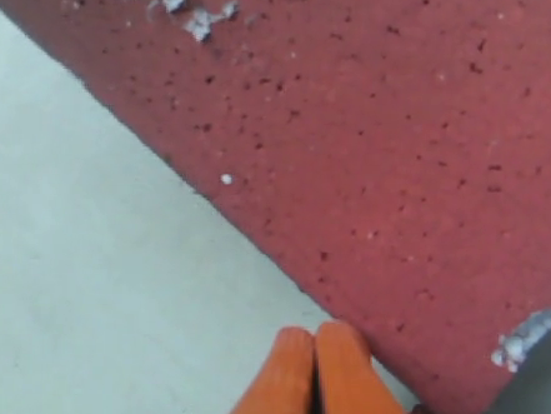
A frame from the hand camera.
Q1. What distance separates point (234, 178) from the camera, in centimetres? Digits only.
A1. 12.6

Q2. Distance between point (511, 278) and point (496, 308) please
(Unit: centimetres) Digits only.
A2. 0.7

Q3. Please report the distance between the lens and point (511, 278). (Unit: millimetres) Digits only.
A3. 118

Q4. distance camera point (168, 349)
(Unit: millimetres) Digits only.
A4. 185

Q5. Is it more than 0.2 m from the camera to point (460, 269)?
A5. No.

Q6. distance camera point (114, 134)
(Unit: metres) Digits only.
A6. 0.191

